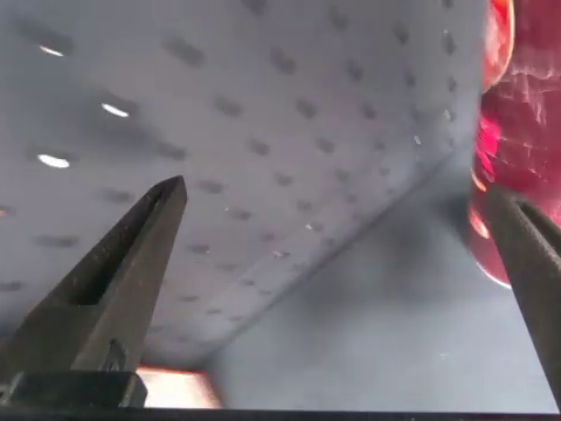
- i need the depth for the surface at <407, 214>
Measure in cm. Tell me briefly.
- The surface at <407, 214> lies at roughly 24.1 centimeters from the camera.
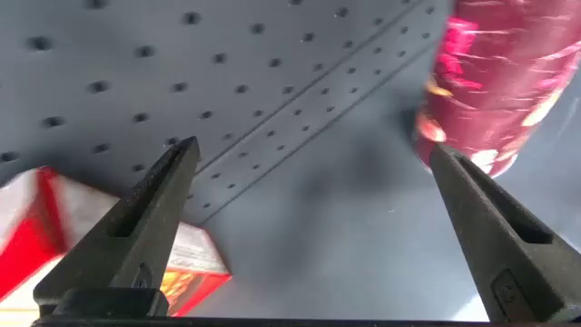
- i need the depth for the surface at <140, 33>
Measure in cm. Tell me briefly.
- The surface at <140, 33> lies at roughly 12.7 centimeters from the camera.
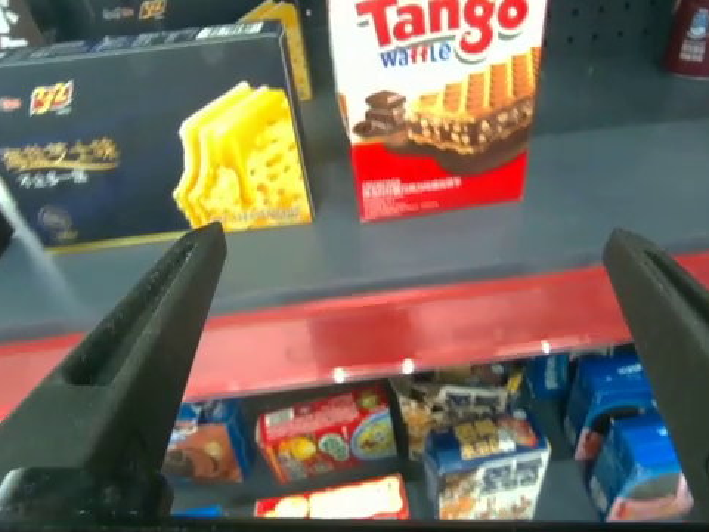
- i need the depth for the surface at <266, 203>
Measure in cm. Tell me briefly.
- The surface at <266, 203> lies at roughly 28.1 centimeters from the camera.
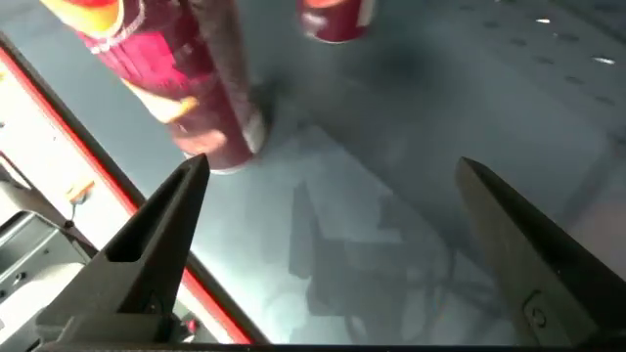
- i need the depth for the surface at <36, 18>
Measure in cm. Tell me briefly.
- The surface at <36, 18> lies at roughly 30.2 centimeters from the camera.
